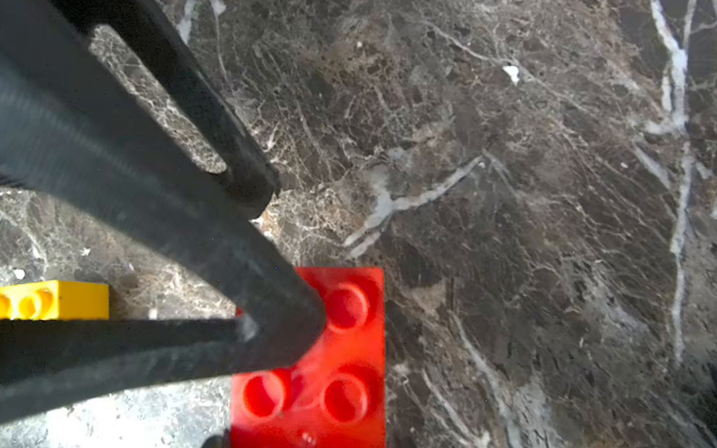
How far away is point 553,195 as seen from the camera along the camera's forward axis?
0.21m

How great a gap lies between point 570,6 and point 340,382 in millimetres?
205

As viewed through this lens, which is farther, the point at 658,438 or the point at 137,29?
the point at 658,438

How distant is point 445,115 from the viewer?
0.683 feet

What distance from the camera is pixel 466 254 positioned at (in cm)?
20.0

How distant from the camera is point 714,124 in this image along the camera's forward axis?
0.706 feet

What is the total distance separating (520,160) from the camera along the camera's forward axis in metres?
0.21

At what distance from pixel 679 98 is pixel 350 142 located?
5.71 inches

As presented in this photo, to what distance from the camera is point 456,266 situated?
19.9 centimetres

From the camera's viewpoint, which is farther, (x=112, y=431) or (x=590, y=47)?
(x=590, y=47)

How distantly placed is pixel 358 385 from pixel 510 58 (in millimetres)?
174

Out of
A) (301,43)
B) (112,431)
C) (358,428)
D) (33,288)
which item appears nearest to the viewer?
(358,428)

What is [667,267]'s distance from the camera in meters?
0.20

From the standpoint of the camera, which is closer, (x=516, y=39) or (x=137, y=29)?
(x=137, y=29)

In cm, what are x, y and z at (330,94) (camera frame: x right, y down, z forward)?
(-1.4, -5.6, 20.6)

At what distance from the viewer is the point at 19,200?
19.0cm

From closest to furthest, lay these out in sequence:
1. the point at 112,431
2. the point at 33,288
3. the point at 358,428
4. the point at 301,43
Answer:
the point at 358,428 < the point at 33,288 < the point at 112,431 < the point at 301,43

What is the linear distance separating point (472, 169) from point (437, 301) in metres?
0.06

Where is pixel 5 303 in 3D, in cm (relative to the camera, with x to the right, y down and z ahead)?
(-12.7, 2.7, 14.8)

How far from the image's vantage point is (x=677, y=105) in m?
0.21

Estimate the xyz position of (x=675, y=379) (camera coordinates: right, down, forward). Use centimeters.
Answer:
(12.3, 5.6, 19.9)

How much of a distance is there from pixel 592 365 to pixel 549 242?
0.05 m

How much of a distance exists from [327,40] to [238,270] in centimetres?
16.6
